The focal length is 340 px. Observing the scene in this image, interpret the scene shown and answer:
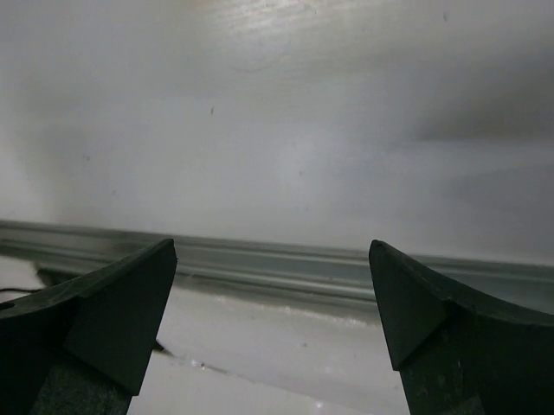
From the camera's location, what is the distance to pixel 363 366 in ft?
0.987

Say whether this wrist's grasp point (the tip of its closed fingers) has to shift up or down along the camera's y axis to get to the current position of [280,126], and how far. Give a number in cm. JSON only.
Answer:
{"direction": "up", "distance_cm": 6.8}

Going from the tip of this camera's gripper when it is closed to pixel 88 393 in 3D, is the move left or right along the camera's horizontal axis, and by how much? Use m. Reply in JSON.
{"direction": "left", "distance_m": 0.044}

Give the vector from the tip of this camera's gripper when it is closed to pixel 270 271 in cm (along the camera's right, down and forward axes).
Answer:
(-0.7, 3.9, 14.8)

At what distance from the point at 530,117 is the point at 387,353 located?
0.206 meters

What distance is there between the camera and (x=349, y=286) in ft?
0.881

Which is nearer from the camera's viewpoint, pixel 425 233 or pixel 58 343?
pixel 58 343

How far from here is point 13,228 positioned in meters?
0.483

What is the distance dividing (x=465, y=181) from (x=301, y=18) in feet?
0.402

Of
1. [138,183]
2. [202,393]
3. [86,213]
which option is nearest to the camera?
[138,183]

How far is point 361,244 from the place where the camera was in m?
0.237

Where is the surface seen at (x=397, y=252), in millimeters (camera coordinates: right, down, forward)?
(42, 18, 126)

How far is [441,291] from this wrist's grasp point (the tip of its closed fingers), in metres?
0.077

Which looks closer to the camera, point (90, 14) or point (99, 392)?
point (99, 392)

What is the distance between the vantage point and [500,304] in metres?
0.080

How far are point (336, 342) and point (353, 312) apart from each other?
0.133ft

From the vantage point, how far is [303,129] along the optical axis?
0.207m

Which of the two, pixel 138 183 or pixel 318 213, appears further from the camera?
pixel 138 183

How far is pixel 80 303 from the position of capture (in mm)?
82

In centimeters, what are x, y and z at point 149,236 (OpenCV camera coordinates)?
(-13.7, 3.2, 34.3)

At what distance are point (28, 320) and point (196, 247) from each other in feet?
0.848

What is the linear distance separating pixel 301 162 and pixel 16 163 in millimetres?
348

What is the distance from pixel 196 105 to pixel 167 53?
36 millimetres

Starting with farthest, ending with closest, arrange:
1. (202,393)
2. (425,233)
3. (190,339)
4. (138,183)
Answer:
1. (202,393)
2. (190,339)
3. (138,183)
4. (425,233)

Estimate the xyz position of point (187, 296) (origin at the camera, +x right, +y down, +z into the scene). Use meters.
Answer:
(-0.104, 0.098, 0.361)

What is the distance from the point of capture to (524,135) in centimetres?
16.0

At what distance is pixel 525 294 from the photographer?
8.17 inches
